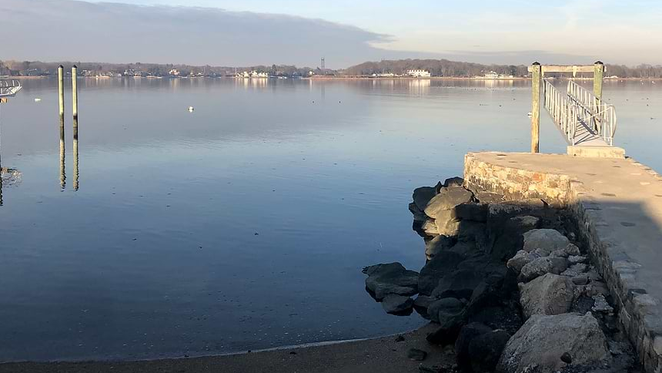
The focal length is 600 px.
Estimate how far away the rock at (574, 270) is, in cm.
857.0
